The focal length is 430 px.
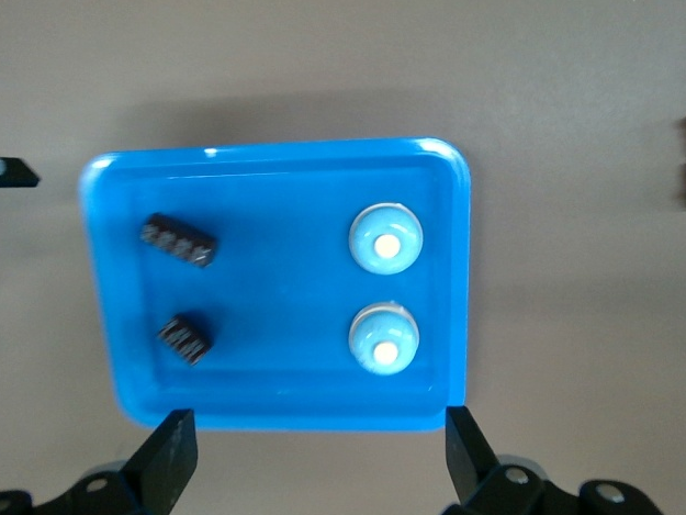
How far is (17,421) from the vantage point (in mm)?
466

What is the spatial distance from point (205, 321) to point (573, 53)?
15.89 inches

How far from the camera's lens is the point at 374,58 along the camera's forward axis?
35.5cm

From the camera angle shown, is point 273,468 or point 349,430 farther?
point 273,468

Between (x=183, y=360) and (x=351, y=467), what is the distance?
207mm

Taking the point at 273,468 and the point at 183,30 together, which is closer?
the point at 183,30

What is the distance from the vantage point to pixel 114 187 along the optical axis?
0.381 m

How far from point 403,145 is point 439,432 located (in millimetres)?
284

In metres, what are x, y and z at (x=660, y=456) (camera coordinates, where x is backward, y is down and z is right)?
(-0.411, 0.197, 0.314)

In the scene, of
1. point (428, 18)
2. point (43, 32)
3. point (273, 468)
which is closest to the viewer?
point (428, 18)

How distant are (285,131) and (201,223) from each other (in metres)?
0.117

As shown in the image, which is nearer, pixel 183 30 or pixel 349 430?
pixel 183 30

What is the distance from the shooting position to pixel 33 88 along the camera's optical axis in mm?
384

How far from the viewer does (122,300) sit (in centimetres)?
40.1

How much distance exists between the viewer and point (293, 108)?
1.211ft

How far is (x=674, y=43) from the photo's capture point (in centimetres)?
33.4

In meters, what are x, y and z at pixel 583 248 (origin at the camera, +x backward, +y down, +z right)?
(-0.374, -0.008, 0.215)

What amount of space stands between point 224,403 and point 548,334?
12.69 inches

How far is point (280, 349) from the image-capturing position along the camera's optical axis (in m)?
0.420

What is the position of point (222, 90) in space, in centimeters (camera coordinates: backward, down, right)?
(-37.1, -14.5, -10.5)

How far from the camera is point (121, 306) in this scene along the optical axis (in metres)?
0.400

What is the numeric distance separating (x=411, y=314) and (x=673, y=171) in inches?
10.02

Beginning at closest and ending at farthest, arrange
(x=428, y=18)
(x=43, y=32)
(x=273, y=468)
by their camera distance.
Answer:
1. (x=428, y=18)
2. (x=43, y=32)
3. (x=273, y=468)
